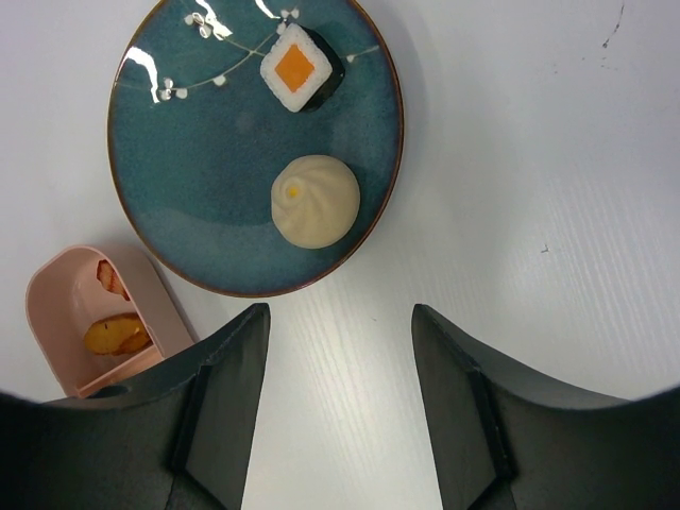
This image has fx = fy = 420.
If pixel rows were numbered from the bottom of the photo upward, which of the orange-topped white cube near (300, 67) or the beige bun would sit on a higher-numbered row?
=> the orange-topped white cube
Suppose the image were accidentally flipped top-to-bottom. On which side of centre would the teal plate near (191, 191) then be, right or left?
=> left
